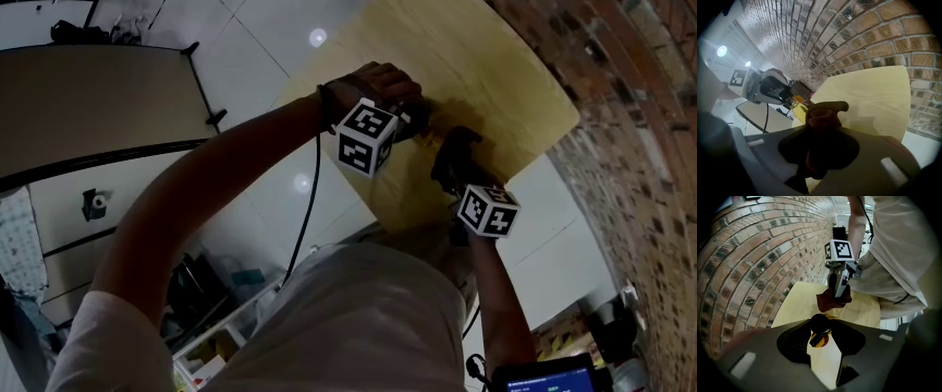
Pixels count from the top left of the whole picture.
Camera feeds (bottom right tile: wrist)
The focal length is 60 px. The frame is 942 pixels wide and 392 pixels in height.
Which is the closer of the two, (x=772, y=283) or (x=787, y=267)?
(x=772, y=283)

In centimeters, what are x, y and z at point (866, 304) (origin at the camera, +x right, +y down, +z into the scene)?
(26.2, 7.0, 27.4)

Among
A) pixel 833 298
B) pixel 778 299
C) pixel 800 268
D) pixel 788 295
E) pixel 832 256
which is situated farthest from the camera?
pixel 800 268

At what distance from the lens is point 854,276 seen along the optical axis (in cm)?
19.3

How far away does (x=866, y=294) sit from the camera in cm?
30.4

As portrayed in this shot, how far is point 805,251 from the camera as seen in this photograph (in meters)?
0.502

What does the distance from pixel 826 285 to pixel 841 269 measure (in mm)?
228

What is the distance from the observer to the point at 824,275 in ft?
4.072

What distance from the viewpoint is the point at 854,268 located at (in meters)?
0.153

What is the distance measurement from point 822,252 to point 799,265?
641mm

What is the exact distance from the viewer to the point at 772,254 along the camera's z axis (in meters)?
0.231

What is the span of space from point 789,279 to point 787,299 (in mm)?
150

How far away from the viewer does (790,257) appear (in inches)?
14.28

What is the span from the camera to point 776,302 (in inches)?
12.84

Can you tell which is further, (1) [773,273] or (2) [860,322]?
(1) [773,273]

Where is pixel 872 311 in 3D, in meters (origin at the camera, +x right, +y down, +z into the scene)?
(0.289, 0.104, 0.247)

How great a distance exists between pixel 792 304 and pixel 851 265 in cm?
37.5
